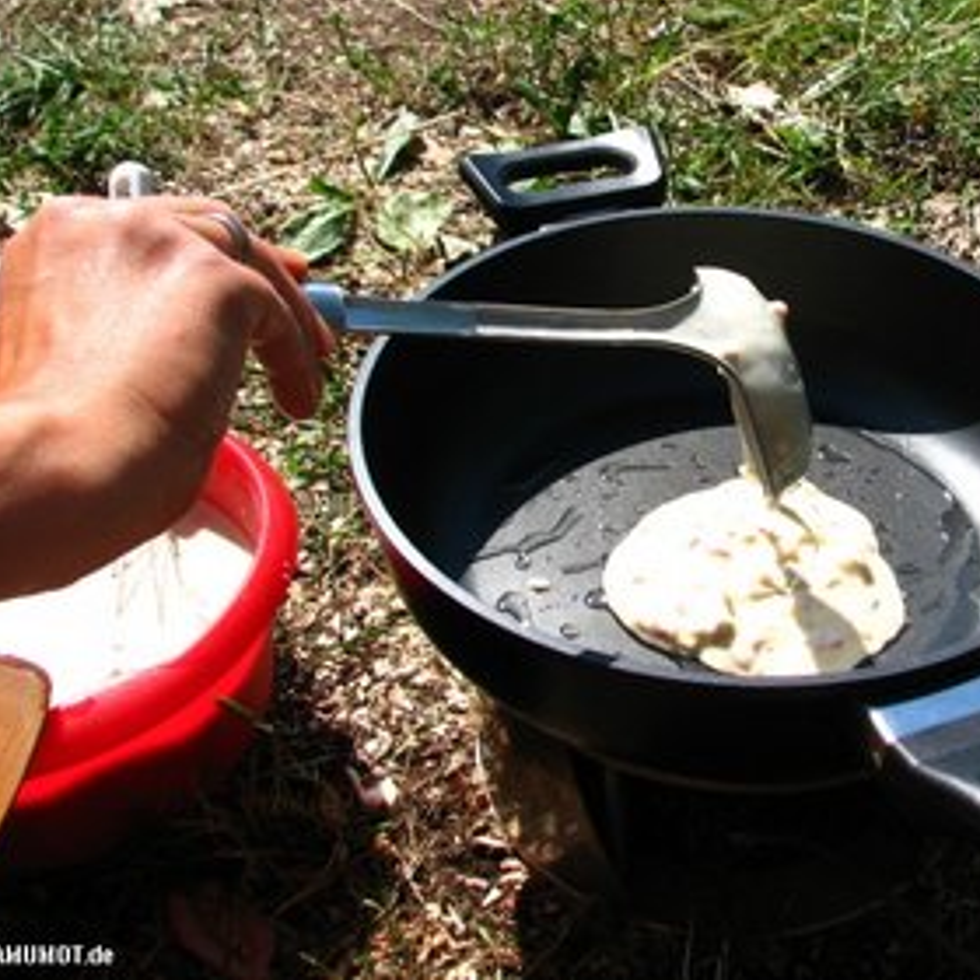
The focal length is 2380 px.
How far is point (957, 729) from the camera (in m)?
0.782
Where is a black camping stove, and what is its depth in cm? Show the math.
Pixel: (694, 841)
Edge pixels: (491, 796), (904, 883)
Size in the image = √((904 − 491)² + (883 − 796)²) = 422 px
Real size ≈ 16.4 cm
Distance = focal length × real size / size in the image = 2380 × 16.4 / 422 = 92.5 cm
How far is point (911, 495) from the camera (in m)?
1.031
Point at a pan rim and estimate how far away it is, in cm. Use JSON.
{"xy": [782, 684], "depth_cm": 78.6}
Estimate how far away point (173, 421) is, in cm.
78.8
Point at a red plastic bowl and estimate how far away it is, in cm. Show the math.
Pixel: (162, 701)
Edge pixels: (50, 866), (292, 502)
Size in the image = √((292 − 50)² + (866 − 502)²) = 437 px
Real size ≈ 17.5 cm
Distance = focal length × real size / size in the image = 2380 × 17.5 / 437 = 95.3 cm
